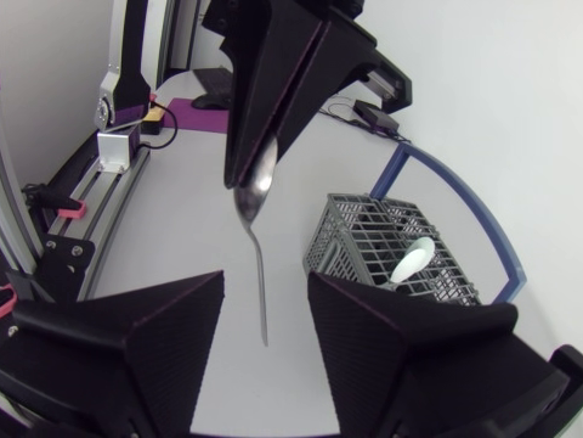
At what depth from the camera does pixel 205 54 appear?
3.494 meters

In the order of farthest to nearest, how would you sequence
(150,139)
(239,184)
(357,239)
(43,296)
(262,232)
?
(150,139) → (262,232) → (357,239) → (43,296) → (239,184)

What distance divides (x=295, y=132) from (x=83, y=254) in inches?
11.18

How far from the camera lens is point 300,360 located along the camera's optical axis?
0.928 feet

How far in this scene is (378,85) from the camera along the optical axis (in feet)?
0.463

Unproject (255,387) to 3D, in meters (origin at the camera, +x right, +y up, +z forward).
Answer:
(-0.033, -0.174, 0.246)

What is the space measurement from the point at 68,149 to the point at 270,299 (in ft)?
6.563

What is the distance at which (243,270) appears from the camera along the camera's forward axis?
361 mm

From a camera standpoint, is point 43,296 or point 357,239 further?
point 357,239

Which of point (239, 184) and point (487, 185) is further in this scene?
point (487, 185)

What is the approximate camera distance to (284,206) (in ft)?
1.624

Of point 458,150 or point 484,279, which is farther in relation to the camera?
point 458,150

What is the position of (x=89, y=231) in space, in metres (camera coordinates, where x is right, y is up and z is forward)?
(-0.255, -0.020, 0.282)

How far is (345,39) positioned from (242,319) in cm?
29.4

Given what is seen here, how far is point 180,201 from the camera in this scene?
0.429 m

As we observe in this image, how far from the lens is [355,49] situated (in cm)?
10.1

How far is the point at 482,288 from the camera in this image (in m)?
0.463

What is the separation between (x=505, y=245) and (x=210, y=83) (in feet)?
3.456

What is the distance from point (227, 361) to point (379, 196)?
0.889ft

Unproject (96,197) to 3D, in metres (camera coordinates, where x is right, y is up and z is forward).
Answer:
(-0.275, 0.027, 0.321)

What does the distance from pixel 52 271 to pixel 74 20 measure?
76.16 inches

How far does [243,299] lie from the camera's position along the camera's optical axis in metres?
0.325

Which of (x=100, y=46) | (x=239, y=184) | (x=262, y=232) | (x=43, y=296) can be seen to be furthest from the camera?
(x=100, y=46)
